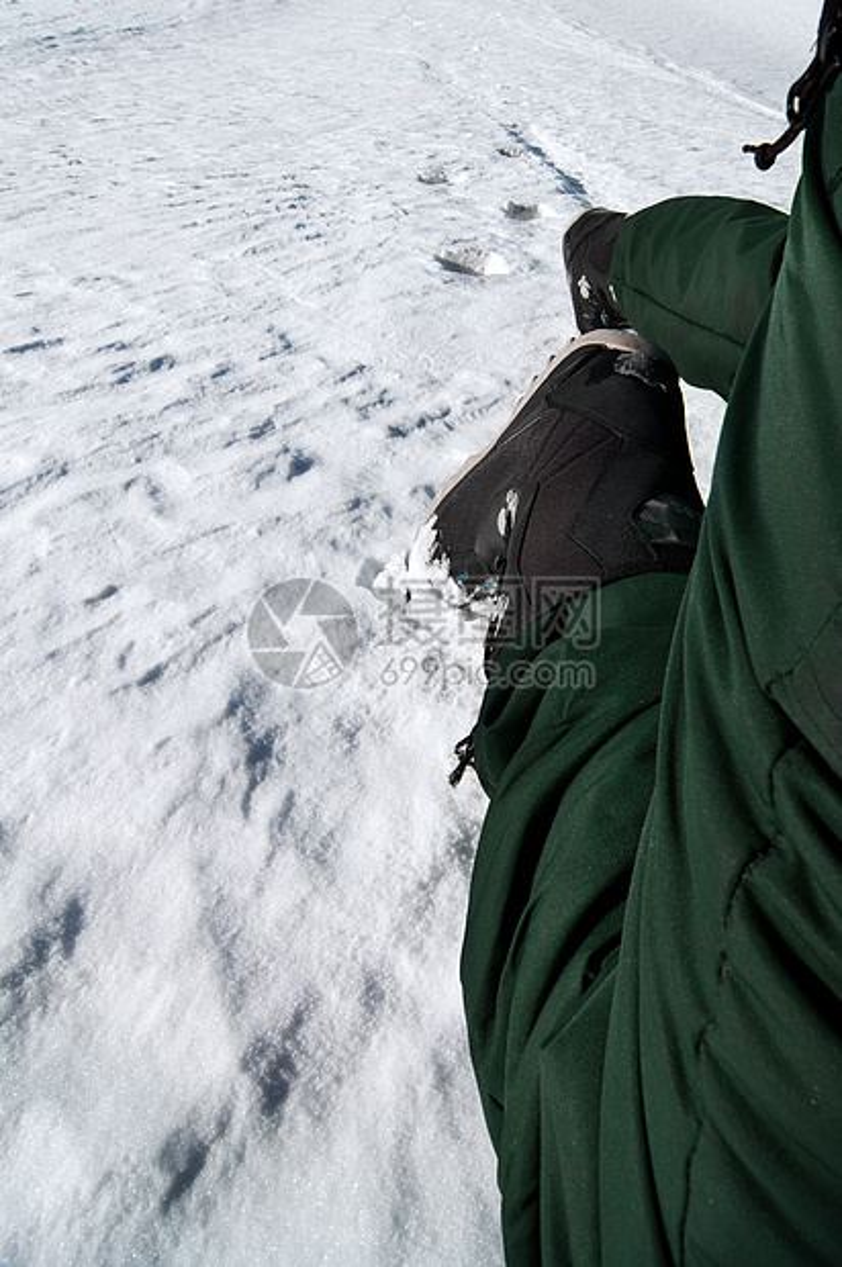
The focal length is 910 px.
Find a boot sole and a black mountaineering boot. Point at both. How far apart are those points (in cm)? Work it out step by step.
Boot sole: at (536, 387), depth ≈ 76.1 cm
Black mountaineering boot: at (571, 491), depth ≈ 62.0 cm
Difference across the image ≈ 10.9 cm
Depth difference = 76.1 - 62.0 = 14.1 cm
Straight-line distance = sqrt(difference across the image^2 + depth difference^2) = sqrt(10.9^2 + 14.1^2) = 17.8 cm
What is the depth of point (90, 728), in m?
0.680
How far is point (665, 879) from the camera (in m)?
0.302
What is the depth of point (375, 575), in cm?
84.5
